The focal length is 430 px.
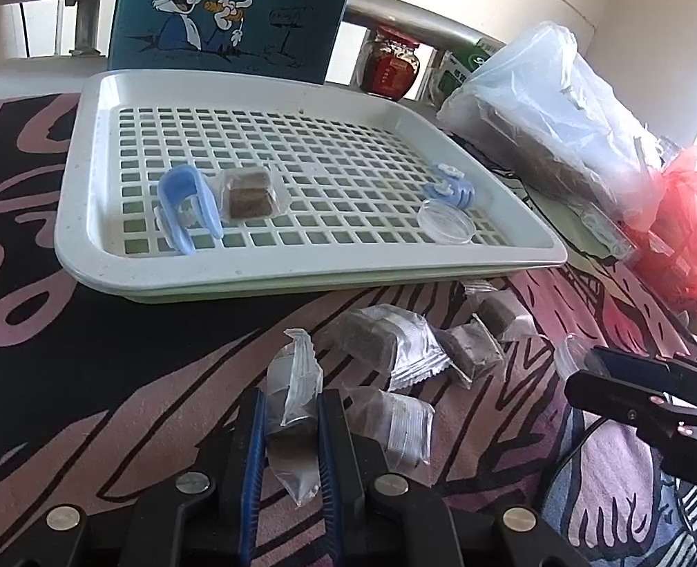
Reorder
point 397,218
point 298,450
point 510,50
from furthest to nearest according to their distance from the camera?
point 510,50 > point 397,218 > point 298,450

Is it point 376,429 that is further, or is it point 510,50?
point 510,50

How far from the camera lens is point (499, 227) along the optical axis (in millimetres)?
328

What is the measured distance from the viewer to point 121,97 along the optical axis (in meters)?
0.280

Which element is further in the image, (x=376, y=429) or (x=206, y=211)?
(x=206, y=211)

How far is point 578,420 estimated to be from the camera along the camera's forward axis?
210 millimetres

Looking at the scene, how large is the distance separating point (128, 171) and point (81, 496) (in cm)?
18.3

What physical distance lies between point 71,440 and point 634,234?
1.814ft

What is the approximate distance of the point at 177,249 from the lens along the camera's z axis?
0.172 metres

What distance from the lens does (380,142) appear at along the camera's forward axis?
38.0 centimetres

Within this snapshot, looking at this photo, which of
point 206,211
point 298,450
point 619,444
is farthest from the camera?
point 619,444

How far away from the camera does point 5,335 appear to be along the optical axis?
0.423 feet

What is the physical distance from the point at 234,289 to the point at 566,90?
455mm

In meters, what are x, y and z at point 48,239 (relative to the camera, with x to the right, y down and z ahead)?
(-0.148, -0.023, 0.173)

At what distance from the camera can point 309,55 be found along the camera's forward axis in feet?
1.476

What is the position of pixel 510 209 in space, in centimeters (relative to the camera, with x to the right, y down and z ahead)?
(13.3, -5.9, 32.3)

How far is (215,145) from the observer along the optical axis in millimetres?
276

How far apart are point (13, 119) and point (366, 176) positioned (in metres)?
0.288

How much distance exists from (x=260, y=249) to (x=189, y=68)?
13.98 inches

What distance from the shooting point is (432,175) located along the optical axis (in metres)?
0.360

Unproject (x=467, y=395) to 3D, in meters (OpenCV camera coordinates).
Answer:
(0.059, 0.054, 0.197)

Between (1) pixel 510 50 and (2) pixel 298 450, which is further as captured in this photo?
(1) pixel 510 50

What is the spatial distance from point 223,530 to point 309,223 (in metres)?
0.189
